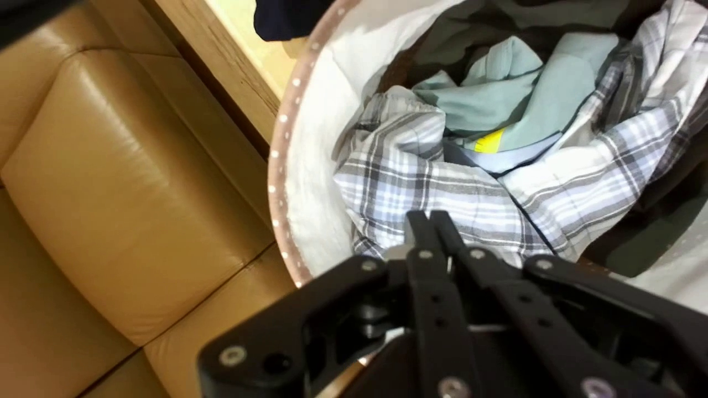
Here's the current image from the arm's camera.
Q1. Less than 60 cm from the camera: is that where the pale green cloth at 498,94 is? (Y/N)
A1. Y

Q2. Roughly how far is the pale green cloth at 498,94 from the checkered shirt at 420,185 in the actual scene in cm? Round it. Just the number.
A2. 11

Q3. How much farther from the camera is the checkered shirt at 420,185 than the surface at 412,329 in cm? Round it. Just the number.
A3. 26

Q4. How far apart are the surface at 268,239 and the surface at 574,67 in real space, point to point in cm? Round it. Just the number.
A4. 77

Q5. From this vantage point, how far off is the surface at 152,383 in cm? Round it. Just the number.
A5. 109

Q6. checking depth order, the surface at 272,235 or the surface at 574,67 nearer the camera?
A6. surface at 574,67

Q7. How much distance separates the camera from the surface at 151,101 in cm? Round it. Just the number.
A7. 93

